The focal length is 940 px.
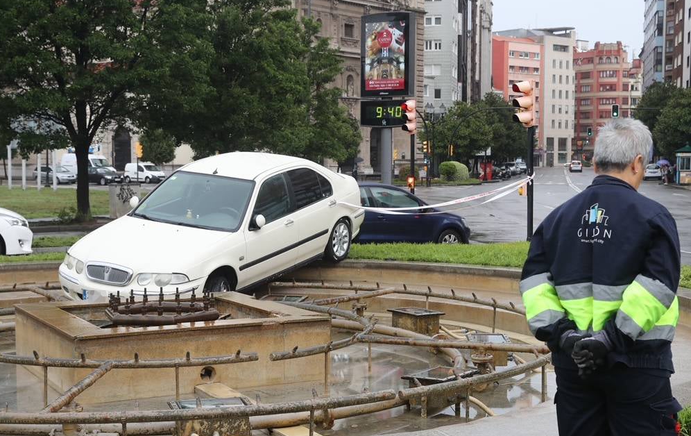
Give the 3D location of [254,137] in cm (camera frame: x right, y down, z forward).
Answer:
(-338, -299, 3503)

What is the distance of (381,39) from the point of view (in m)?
32.2

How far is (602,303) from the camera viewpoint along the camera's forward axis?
12.0ft

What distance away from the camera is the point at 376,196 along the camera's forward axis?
17.7 m

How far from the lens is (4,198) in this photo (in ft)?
142

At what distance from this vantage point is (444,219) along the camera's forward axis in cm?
1756

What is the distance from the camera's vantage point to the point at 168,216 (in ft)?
35.7

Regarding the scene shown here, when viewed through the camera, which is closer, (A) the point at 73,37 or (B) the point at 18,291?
(B) the point at 18,291

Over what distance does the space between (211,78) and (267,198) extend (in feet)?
77.6

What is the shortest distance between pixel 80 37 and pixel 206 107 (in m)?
6.60

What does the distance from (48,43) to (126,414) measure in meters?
23.9

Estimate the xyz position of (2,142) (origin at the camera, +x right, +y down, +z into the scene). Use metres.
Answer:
(-9.81, -2.15, 26.86)

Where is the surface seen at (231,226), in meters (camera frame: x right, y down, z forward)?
(-1.28, 0.10, 10.53)

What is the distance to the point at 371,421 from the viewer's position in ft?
20.7

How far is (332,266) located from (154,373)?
5.87 m

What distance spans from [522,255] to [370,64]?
20633mm

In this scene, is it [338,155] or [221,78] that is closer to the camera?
[221,78]

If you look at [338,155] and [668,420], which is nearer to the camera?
[668,420]

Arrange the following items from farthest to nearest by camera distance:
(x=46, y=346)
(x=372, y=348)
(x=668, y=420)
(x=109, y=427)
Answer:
(x=372, y=348)
(x=46, y=346)
(x=109, y=427)
(x=668, y=420)

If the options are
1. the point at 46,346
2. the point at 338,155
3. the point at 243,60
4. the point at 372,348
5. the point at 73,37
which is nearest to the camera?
the point at 46,346

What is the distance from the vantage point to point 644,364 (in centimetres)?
361

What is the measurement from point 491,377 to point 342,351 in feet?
9.25

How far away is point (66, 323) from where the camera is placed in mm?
7163
